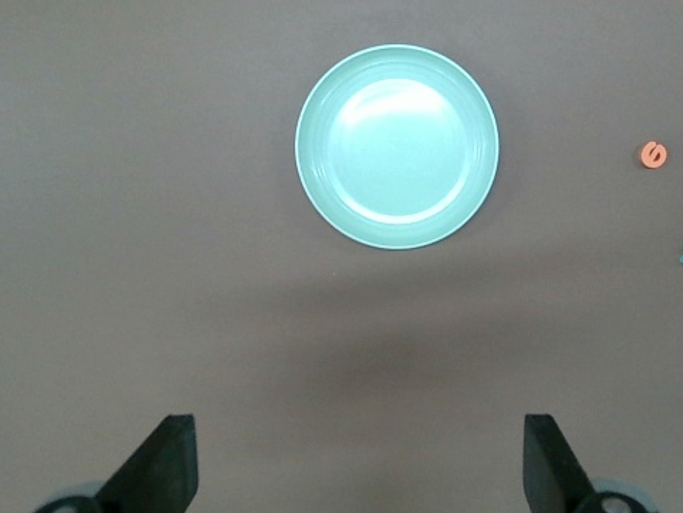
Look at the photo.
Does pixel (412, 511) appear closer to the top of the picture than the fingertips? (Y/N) N
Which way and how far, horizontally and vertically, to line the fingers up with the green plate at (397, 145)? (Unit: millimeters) Right by 10 millimeters; up by 99 millimeters
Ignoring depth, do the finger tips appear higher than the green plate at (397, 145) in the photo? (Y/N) N
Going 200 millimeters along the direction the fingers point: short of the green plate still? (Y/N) Y
